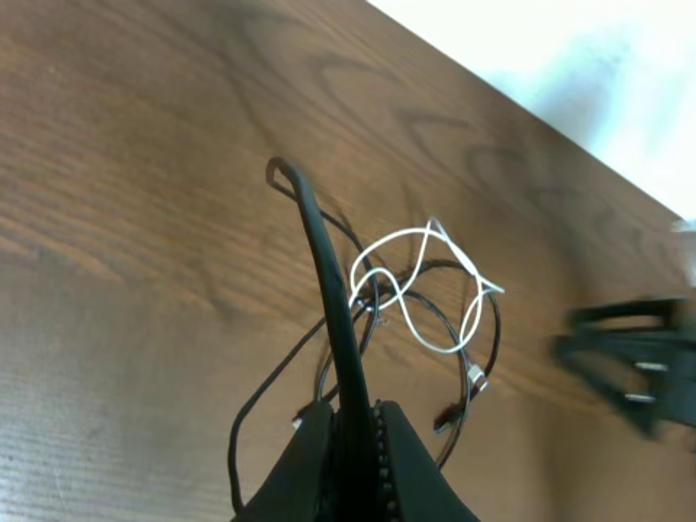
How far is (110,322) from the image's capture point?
1.158ft

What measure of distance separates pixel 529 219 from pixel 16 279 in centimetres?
52.7

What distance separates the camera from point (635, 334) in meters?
0.279

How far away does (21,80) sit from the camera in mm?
339

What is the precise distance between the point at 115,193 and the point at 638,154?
64.2 cm

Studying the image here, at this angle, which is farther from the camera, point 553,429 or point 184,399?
point 553,429

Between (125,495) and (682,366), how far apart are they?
0.381m

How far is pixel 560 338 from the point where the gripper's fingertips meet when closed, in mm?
259

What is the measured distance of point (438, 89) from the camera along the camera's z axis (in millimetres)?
530

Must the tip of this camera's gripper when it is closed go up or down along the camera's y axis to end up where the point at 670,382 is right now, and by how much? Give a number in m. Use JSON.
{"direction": "down", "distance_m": 0.035}

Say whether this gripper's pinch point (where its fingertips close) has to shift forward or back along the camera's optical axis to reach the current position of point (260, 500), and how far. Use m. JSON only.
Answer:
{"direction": "back", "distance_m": 0.037}

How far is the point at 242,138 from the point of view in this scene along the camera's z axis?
0.415 meters

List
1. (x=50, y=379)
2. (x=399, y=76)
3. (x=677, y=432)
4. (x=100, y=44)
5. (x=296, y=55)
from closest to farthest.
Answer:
(x=50, y=379), (x=100, y=44), (x=296, y=55), (x=399, y=76), (x=677, y=432)

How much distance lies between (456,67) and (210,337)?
0.406 m

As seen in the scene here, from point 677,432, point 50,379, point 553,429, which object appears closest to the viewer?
point 50,379

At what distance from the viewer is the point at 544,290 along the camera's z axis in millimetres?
584

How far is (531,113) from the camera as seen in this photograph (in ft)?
1.981

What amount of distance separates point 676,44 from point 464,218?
26.3cm

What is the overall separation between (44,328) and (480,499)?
450mm

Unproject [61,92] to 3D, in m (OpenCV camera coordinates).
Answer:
(-0.213, -0.126, 0.351)

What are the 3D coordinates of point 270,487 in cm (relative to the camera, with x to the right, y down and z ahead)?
(-1.0, 3.0, 6.2)

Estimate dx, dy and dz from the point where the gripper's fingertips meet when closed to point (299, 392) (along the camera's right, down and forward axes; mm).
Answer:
(-44, 83, 324)

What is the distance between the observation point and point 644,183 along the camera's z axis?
69.8 cm

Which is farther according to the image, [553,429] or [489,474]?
[553,429]

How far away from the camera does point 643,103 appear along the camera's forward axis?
0.540 m

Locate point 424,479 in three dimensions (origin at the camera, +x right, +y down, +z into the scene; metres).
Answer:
(0.010, 0.029, 0.063)

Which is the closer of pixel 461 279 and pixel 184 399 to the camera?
pixel 184 399
